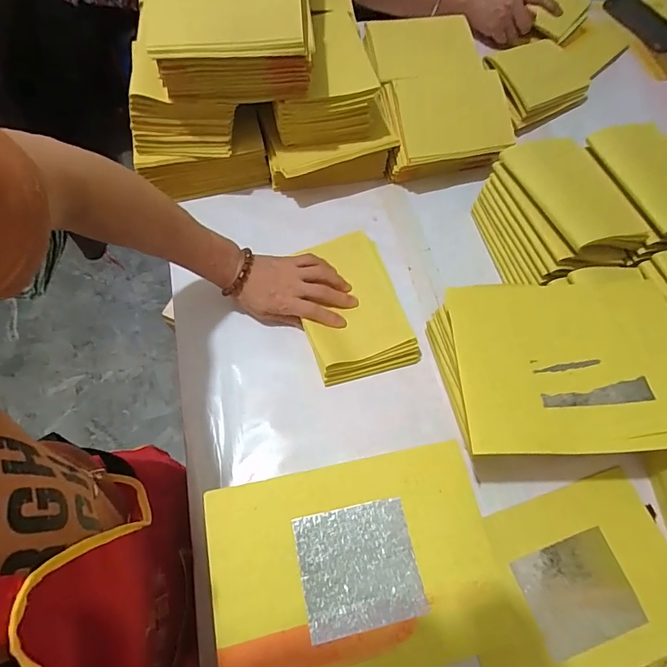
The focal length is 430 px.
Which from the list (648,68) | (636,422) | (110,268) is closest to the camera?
(636,422)

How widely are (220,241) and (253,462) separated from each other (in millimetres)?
244

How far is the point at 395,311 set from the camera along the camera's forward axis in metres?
0.503

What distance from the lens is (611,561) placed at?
1.401 ft

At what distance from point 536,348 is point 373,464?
19.5 cm

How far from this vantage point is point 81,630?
0.215 m

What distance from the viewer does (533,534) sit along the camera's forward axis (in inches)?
17.44

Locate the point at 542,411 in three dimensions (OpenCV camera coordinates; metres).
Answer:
(0.188, 0.071, 0.387)

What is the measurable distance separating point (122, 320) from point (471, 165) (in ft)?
4.310

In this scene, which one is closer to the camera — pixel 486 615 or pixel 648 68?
pixel 486 615

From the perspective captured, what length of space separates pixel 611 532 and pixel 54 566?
489 mm

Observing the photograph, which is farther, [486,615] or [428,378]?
[428,378]

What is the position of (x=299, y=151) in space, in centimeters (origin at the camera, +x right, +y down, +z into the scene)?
(-4.5, -24.2, 57.2)

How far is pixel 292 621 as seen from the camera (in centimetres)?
33.1

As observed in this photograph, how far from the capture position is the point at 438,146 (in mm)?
619

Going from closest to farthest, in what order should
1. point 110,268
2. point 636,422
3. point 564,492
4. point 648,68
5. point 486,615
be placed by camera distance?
point 486,615 → point 636,422 → point 564,492 → point 648,68 → point 110,268

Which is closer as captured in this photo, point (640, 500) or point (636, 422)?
point (636, 422)

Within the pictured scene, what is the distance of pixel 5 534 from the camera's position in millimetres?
183

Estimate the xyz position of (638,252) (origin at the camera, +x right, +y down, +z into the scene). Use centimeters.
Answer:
(36.4, -9.6, 51.4)

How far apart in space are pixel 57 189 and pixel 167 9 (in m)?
0.557

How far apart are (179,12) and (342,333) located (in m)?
0.625

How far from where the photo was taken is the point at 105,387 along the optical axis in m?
1.410

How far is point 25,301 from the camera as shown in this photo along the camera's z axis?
1.547 m
